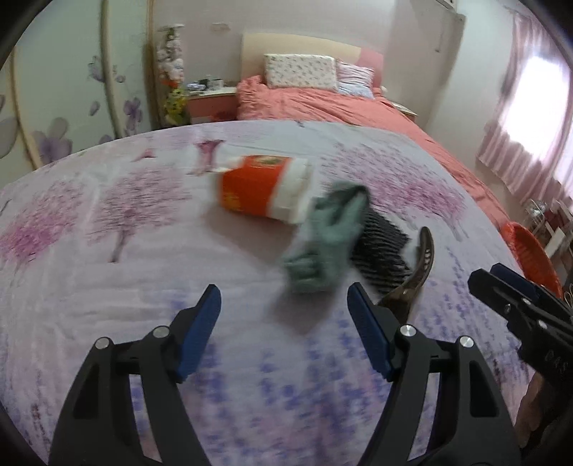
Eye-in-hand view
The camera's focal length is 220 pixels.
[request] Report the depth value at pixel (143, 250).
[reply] approximately 15.7 cm
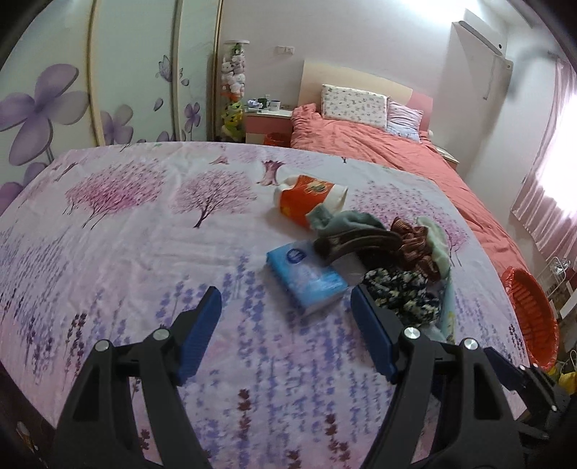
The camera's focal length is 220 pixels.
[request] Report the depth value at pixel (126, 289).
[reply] approximately 17.9 cm
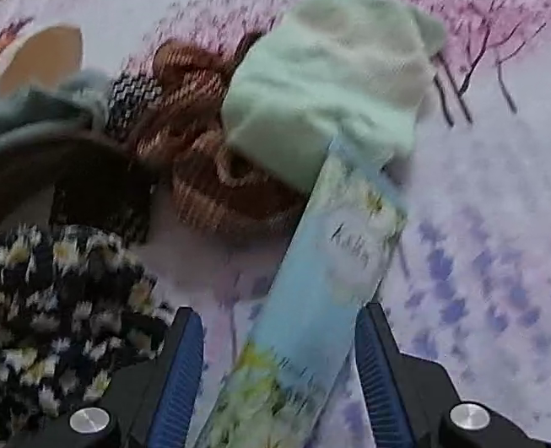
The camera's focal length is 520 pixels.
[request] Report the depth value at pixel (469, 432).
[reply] approximately 7.3 cm
